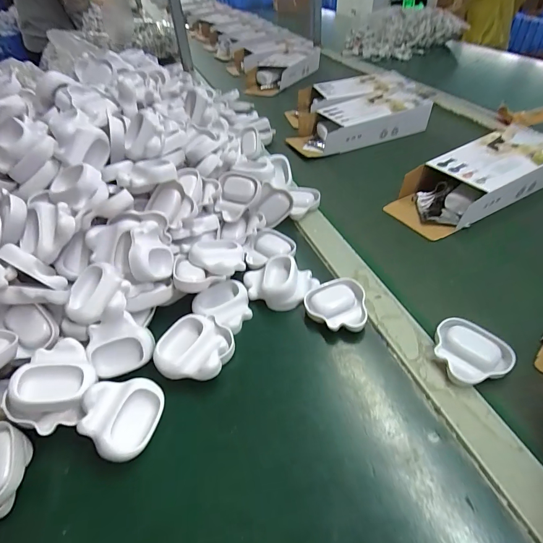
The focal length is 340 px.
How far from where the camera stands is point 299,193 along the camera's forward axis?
49.9cm

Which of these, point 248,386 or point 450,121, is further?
point 450,121

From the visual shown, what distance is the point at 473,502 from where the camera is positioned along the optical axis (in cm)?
23.9

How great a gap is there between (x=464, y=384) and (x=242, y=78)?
950 millimetres

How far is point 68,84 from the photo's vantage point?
1.456ft

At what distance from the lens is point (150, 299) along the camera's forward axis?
357 mm

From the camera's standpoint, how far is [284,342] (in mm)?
351

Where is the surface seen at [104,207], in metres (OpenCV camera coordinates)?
(-0.168, -0.065, 0.347)

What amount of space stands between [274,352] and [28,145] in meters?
0.336

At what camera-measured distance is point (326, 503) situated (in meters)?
0.248

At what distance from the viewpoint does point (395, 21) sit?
3.138 feet

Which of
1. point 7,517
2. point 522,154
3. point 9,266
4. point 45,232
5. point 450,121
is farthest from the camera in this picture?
point 450,121

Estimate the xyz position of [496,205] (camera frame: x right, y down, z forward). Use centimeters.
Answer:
(28.6, -8.5, 43.9)

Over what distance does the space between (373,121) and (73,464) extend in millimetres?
609

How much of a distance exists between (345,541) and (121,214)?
343 mm

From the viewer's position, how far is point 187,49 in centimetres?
95.0

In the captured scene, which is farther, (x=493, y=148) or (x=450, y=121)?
(x=450, y=121)

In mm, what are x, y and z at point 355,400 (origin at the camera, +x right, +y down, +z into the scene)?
(73, 112, 299)

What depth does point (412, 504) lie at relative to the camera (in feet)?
0.789

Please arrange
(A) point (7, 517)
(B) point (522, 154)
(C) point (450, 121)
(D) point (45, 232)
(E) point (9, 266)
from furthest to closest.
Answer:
(C) point (450, 121)
(B) point (522, 154)
(D) point (45, 232)
(E) point (9, 266)
(A) point (7, 517)

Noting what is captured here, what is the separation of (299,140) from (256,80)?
37.6 cm

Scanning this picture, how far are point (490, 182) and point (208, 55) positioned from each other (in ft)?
3.628

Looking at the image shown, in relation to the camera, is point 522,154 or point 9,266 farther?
point 522,154
